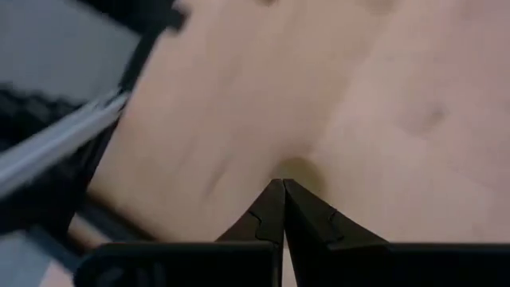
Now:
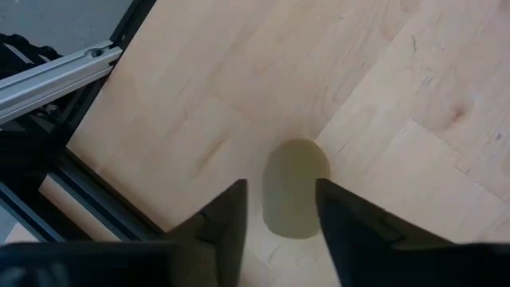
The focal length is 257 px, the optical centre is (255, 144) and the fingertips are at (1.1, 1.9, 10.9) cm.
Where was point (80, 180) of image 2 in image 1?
[100, 218]
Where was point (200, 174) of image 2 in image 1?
[209, 197]
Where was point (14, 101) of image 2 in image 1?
[33, 165]
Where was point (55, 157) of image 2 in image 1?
[78, 200]
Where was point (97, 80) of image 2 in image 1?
[107, 129]
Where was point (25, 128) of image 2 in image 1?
[51, 178]
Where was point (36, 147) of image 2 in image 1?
[61, 194]
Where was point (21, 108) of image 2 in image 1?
[41, 166]
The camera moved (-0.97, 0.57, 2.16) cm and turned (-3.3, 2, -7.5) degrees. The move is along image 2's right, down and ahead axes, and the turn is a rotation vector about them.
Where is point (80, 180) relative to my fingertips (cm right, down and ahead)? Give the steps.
In image 1: (100, 218)
Lens distortion: small
Corrected for the turn = (100, 218) rotated by (3.3, -2, 7.5) degrees = (82, 182)
Parallax in x = 82 − 80 = 2 px, too small to triangulate
Estimated depth ≈ 24.3 cm
Right of the camera ≈ -16.8 cm
Down from the camera ≈ 3.4 cm
From the fingertips = (right, down, depth) − fingertips = (-16.8, 3.4, 24.3) − (1.1, 1.9, 10.9) = (-17.9, 1.5, 13.4) cm
Would the fingertips close on that exact spot? no
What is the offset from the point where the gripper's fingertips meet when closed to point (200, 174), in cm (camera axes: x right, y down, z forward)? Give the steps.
In image 1: (209, 197)
Lens distortion: small
Corrected for the turn = (209, 197) rotated by (3.3, -2, 7.5) degrees = (195, 175)
Parallax in x = 195 − 200 = -5 px, too small to triangulate
Estimated depth ≈ 23.6 cm
Right of the camera = (x − centre x) × depth / focal length = (200 − 255) × 23.6 / 257 = -5.1 cm
Down from the camera = (y − centre y) × depth / focal length = (174 − 144) × 23.6 / 257 = 2.8 cm
From the fingertips = (right, down, depth) − fingertips = (-5.1, 2.8, 23.6) − (1.1, 1.9, 10.9) = (-6.2, 0.9, 12.7) cm
Would the fingertips close on that exact spot? no
